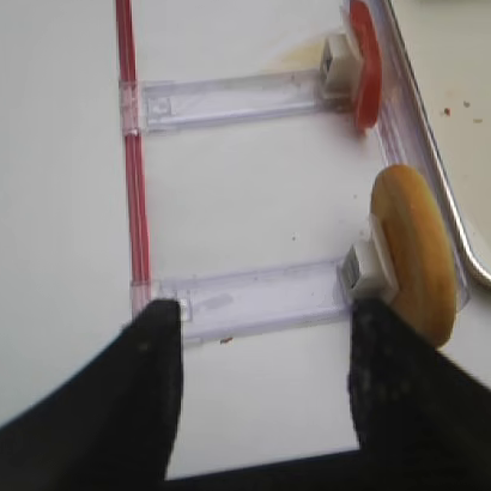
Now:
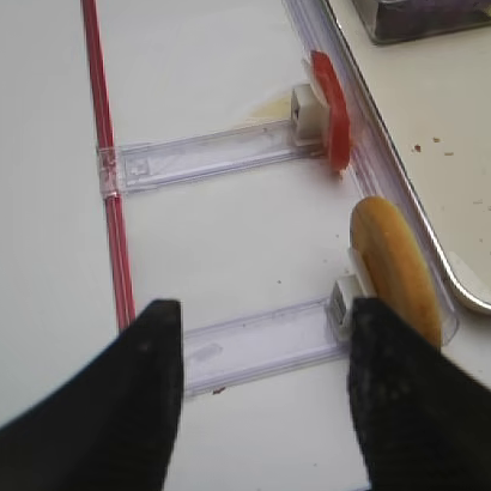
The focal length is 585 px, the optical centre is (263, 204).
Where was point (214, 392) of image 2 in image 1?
[222, 341]
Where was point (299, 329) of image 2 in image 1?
[310, 287]
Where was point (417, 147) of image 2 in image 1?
[446, 111]
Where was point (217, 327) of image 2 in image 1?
[229, 277]
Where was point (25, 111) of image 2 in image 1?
[46, 35]
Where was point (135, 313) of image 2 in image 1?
[150, 255]
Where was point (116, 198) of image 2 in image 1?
[136, 136]
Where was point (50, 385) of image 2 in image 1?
[63, 318]
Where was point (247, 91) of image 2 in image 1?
[276, 34]
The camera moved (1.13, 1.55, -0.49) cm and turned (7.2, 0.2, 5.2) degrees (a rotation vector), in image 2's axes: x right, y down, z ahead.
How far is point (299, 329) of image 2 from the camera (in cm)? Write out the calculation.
In image 1: (310, 287)
Lens distortion: small
Without the rotation = (310, 287) rotated by (-7.2, -0.2, -5.2) degrees = (320, 359)
Shift in y = 359 - 329 = 30 px
Pixels from centre = 359 - 204 = 155 px
Depth = (focal length * move down - pixels from centre * move ahead) / shift = (585 * 1.55 - 155 * (-0.49)) / 30 = (906.75 - (-75.95)) / 30 = 982.7 / 30 = 32.8 cm
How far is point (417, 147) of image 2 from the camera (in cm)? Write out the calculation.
In image 1: (446, 111)
Lens distortion: small
Without the rotation = (446, 111) rotated by (-7.2, -0.2, -5.2) degrees = (436, 169)
Shift in y = 169 - 147 = 22 px
Pixels from centre = 169 - 204 = -35 px
Depth = (focal length * move down - pixels from centre * move ahead) / shift = (585 * 1.55 - (-35) * (-0.49)) / 22 = (906.75 - 17.15) / 22 = 889.6 / 22 = 40.4 cm
